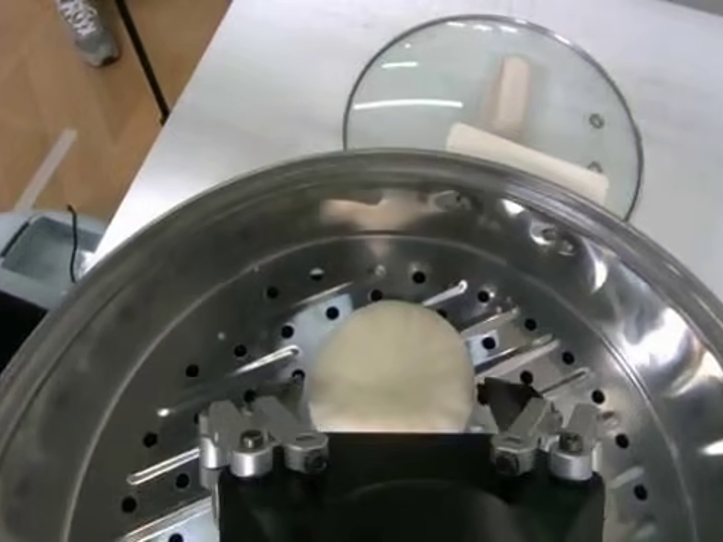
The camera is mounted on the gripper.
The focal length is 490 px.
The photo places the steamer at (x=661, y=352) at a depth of 205 millimeters.
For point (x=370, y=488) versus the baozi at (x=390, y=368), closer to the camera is point (x=370, y=488).
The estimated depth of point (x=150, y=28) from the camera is 1452 millimeters.
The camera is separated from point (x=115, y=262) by 180 millimeters.
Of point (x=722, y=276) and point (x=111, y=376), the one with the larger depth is point (x=722, y=276).
